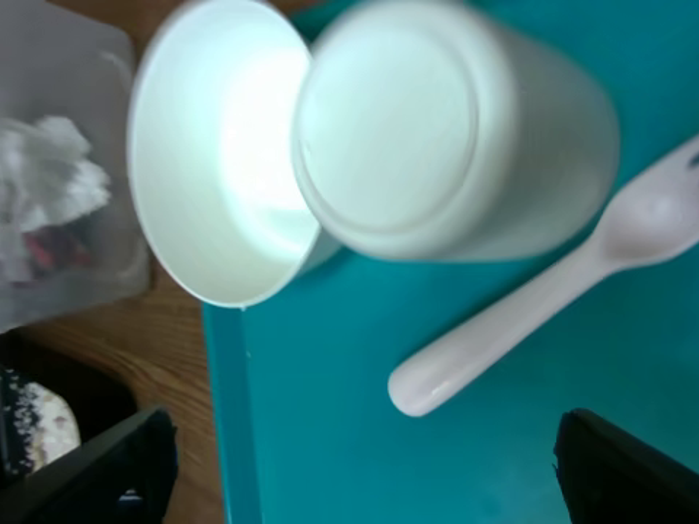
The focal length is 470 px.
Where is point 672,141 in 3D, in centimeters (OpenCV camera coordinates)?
(9.9, -3.7, 14.1)

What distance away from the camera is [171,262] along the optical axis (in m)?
0.211

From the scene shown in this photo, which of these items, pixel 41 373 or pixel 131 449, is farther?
pixel 41 373

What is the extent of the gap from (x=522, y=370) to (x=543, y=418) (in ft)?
0.063

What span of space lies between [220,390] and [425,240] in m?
0.196

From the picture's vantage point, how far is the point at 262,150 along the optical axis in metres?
0.230

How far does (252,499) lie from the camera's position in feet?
0.890

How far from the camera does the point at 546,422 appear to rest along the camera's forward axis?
0.173 meters

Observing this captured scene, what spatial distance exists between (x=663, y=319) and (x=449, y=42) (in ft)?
0.380

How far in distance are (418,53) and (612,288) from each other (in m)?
0.108

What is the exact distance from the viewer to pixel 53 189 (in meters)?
0.257

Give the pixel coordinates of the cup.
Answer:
(443, 139)

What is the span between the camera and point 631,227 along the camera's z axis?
0.471 ft

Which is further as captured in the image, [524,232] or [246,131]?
[246,131]

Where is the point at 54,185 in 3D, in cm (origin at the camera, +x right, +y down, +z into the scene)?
(-15.8, -4.1, 25.8)

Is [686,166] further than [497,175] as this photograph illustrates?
Yes

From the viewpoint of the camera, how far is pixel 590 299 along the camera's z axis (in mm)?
159

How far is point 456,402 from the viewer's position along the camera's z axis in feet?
0.635
